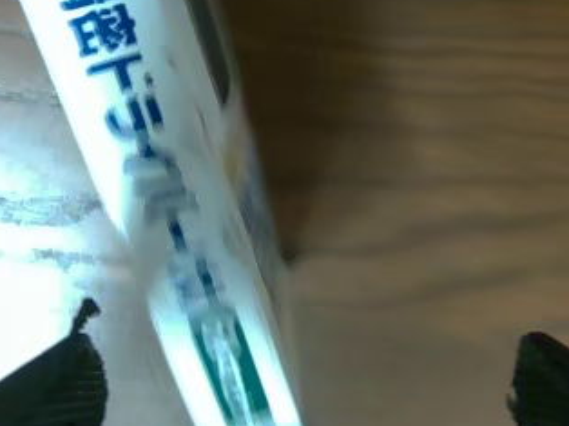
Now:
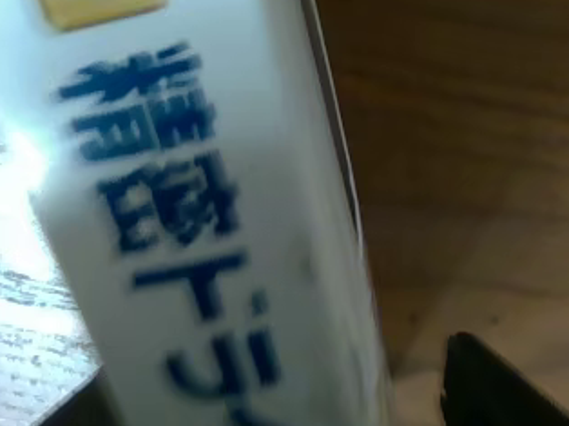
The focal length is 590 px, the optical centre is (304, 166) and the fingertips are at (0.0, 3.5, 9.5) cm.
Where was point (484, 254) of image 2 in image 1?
[343, 156]
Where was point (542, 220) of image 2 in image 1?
[383, 128]
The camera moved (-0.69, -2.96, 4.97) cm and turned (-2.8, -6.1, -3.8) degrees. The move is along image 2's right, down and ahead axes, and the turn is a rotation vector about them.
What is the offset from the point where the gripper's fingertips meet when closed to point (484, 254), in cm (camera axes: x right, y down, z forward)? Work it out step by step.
Same point in image 1: (343, 156)
Lens distortion: small
Corrected for the turn = (343, 156) rotated by (2.8, 6.1, 3.8) degrees = (408, 132)
Shift in y = 132 − 254 = -122 px
Pixels from centre = 132 − 166 = -34 px
Depth = (focal length × move down − pixels from centre × move ahead) / shift = (590 × (-2.96) − (-34) × 4.97) / (-122) = (-1746.4 − (-168.98)) / (-122) = -1577.42 / (-122) = 12.9 cm
Right of the camera = (x − centre x) × depth / focal length = (484 − 304) × 12.9 / 590 = 3.9 cm
Down from the camera = (y − centre y) × depth / focal length = (254 − 166) × 12.9 / 590 = 1.9 cm
Offset = (right, down, depth) − fingertips = (3.9, 1.9, 12.9) − (0.0, 3.5, 9.5) = (3.9, -1.6, 3.4) cm
Between the fingers? no
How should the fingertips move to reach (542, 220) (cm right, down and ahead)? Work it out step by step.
Same point in image 1: (383, 128)
Lens distortion: small
Corrected for the turn = (383, 128) rotated by (2.8, 6.1, 3.8) degrees = (452, 105)
Shift in y = 105 − 220 = -115 px
Pixels from centre = 105 − 166 = -61 px
Depth = (focal length × move down − pixels from centre × move ahead) / shift = (590 × (-2.96) − (-61) × 4.97) / (-115) = (-1746.4 − (-303.17)) / (-115) = -1443.23 / (-115) = 12.5 cm
Right of the camera = (x − centre x) × depth / focal length = (542 − 304) × 12.5 / 590 = 5.0 cm
Down from the camera = (y − centre y) × depth / focal length = (220 − 166) × 12.5 / 590 = 1.1 cm
Offset = (right, down, depth) − fingertips = (5.0, 1.1, 12.5) − (0.0, 3.5, 9.5) = (5.0, -2.4, 3.0) cm
Between the fingers? no
